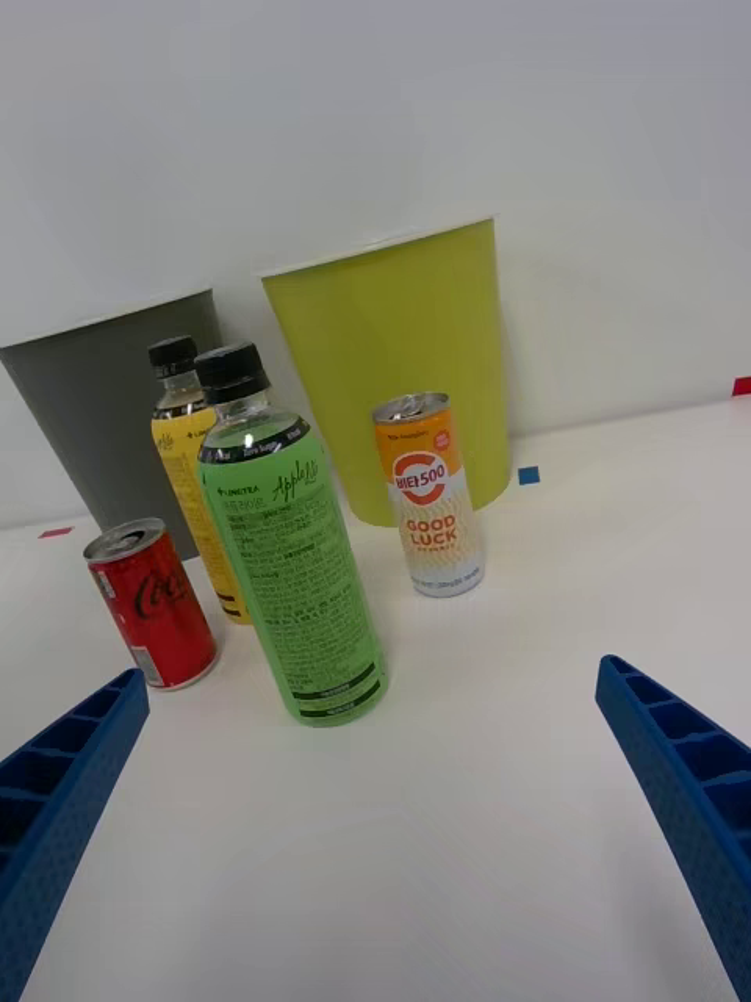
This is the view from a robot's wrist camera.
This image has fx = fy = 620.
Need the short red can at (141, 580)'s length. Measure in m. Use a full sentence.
The longest measurement of the short red can at (141, 580) is around 0.114 m.
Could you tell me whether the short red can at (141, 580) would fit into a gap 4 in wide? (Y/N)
Y
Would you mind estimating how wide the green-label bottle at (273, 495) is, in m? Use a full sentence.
Side to side, the width of the green-label bottle at (273, 495) is about 0.057 m.
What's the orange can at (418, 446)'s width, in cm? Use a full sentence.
The width across the orange can at (418, 446) works out to 5.0 cm.
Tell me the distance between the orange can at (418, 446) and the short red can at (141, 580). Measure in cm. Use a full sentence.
A straight line from the orange can at (418, 446) to the short red can at (141, 580) would be 18.8 cm long.
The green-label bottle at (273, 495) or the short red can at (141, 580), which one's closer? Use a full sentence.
In the comparison between the short red can at (141, 580) and the green-label bottle at (273, 495), the closer to the camera is the green-label bottle.
